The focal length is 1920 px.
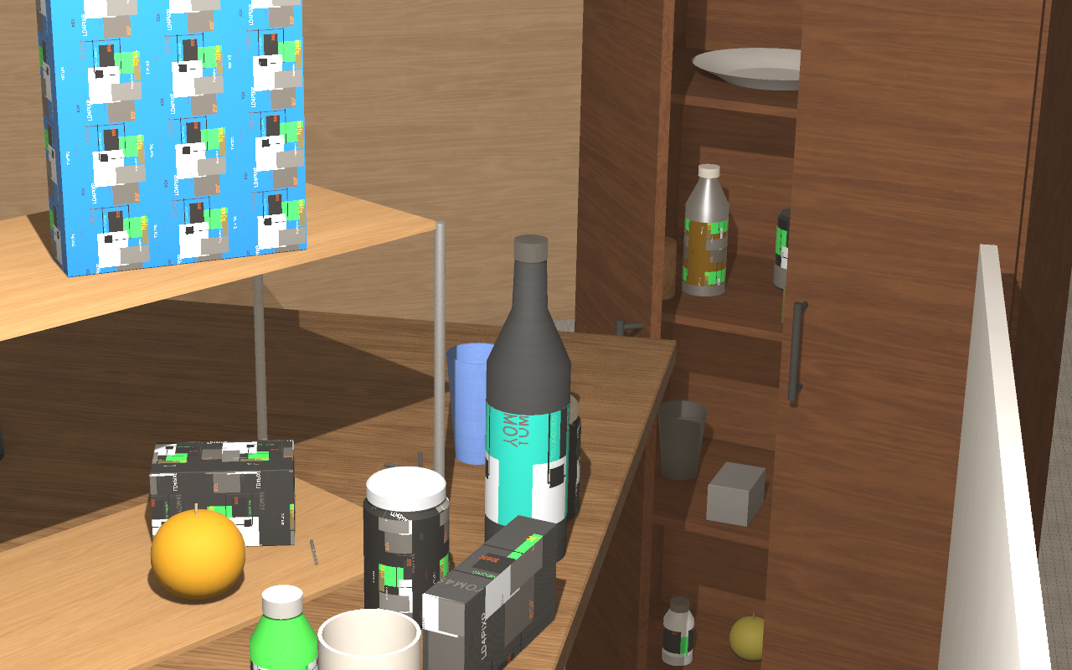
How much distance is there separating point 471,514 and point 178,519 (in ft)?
1.06

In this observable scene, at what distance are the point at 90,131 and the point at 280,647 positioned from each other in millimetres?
424

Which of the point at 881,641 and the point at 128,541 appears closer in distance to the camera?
the point at 128,541

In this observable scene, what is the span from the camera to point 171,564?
1.63m

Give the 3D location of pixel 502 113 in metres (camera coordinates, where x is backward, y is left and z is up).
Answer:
(-4.361, 0.077, 0.502)

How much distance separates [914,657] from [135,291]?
1.48 meters

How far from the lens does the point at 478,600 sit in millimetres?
1509

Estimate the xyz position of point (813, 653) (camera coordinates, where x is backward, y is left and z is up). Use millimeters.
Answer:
(-2688, -388, -445)

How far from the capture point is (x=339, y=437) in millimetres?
2039

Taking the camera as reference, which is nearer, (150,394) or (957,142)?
(150,394)

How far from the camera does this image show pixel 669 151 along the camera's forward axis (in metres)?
2.88

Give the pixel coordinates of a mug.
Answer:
(369, 641)

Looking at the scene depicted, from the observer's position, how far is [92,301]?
57.51 inches

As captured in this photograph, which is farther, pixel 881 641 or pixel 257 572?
pixel 881 641

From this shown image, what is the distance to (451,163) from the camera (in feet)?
14.31

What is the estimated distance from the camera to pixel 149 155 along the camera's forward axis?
1515mm

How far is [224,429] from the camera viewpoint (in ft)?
6.74

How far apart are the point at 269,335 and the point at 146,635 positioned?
0.78 metres
